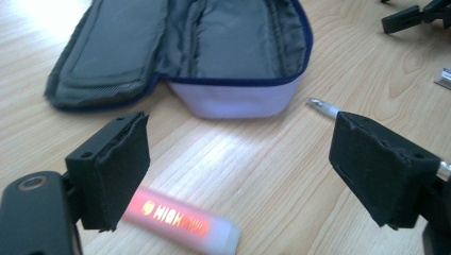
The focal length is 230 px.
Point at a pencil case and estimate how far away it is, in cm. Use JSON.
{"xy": [224, 48], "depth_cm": 25.7}
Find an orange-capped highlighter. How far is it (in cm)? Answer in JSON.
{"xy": [199, 230], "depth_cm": 14.9}
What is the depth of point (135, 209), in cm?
15.4
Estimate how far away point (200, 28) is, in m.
0.273
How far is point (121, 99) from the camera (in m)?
0.190
